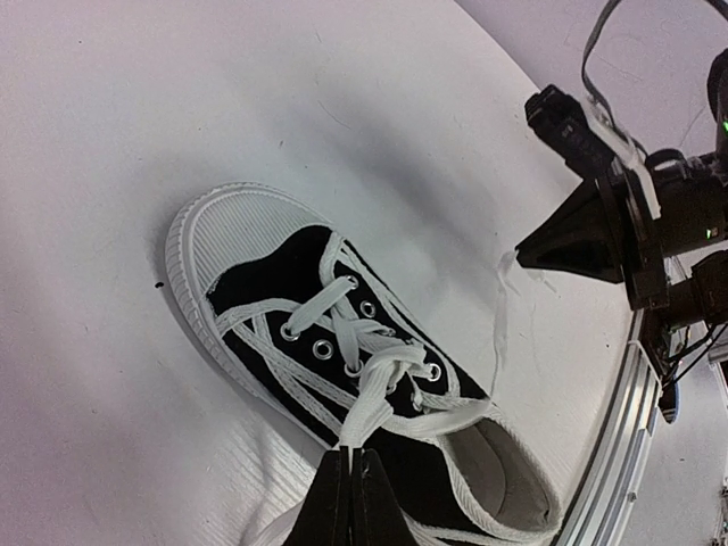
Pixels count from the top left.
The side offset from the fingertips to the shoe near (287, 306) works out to 2.9 centimeters to the left.
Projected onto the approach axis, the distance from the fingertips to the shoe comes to 7.8 centimeters.
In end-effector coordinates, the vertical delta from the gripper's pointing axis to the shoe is 0.1 centimeters up.
